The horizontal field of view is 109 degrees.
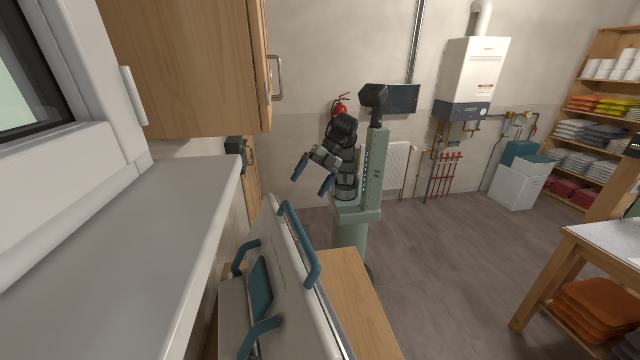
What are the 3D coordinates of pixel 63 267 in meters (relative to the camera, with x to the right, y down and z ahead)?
(-0.230, 0.079, 0.206)

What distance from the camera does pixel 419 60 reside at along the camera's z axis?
2.367 meters

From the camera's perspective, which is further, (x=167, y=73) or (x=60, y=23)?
(x=167, y=73)

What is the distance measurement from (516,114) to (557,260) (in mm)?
2191

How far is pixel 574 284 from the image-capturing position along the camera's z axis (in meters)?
1.307

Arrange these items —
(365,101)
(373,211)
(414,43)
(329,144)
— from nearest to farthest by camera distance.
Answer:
(329,144) < (365,101) < (373,211) < (414,43)

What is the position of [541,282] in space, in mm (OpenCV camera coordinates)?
(1348, 624, 1397)

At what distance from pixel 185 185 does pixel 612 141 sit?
4024 mm

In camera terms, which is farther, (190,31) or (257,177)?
(257,177)

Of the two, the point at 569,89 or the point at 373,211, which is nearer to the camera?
the point at 373,211

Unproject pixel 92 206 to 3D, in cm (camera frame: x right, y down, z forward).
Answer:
(-27.0, 3.1, 27.2)

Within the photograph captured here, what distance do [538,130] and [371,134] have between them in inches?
127.25

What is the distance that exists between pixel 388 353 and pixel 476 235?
2.314 meters

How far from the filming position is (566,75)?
273.5 centimetres

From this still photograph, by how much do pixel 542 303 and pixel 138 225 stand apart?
2094 mm

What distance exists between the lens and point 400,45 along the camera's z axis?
7.451ft

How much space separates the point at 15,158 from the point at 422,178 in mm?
3306

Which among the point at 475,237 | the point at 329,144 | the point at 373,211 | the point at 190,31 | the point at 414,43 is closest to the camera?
the point at 190,31

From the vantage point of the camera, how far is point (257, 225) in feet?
2.728

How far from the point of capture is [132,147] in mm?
319

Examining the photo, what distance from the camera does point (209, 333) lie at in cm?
77.2

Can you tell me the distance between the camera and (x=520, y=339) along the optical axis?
1.566 m

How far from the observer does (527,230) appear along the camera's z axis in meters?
2.563
